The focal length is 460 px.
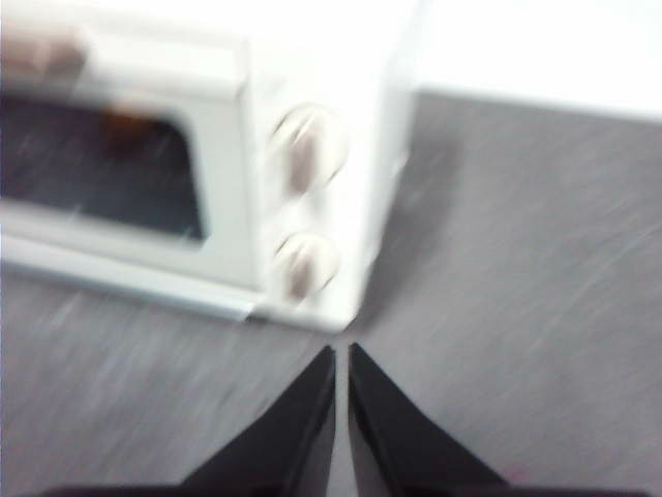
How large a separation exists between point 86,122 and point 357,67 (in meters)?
0.159

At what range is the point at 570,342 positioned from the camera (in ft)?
1.127

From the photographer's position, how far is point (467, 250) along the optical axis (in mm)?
418

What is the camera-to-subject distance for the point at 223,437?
0.280m

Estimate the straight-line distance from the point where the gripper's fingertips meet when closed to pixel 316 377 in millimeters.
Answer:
23

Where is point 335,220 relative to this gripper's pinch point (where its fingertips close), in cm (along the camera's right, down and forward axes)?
(-0.3, -4.5, 13.2)

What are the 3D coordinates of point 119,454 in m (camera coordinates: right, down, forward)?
(-0.127, 0.119, 0.270)

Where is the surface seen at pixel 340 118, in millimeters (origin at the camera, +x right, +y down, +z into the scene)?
(1, -59, 215)

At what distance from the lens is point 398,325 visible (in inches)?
13.78

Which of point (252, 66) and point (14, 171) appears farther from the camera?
point (14, 171)

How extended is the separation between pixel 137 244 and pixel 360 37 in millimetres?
208

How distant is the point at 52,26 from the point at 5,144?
0.345 ft

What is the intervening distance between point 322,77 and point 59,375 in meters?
0.258

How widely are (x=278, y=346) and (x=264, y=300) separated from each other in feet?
0.128

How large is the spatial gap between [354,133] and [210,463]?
173 mm

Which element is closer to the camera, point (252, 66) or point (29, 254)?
point (252, 66)

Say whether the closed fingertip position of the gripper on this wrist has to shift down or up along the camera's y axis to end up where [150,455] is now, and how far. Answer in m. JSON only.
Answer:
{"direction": "down", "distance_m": 0.090}

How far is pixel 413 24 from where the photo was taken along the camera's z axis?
276mm

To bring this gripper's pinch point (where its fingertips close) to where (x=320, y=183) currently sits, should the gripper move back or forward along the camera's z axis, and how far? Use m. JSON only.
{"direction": "forward", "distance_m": 0.116}

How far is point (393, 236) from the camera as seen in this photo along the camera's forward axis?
429 mm

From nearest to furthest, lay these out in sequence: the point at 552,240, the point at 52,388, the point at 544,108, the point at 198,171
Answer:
the point at 198,171 → the point at 52,388 → the point at 552,240 → the point at 544,108

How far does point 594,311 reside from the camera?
368 millimetres

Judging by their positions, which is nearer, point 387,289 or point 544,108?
point 387,289

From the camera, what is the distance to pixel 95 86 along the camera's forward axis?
0.239 m

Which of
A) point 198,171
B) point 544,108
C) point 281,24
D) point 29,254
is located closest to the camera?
point 281,24

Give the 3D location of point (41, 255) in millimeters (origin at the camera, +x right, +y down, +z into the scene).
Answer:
(-218, 6, 344)

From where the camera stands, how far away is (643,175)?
529mm
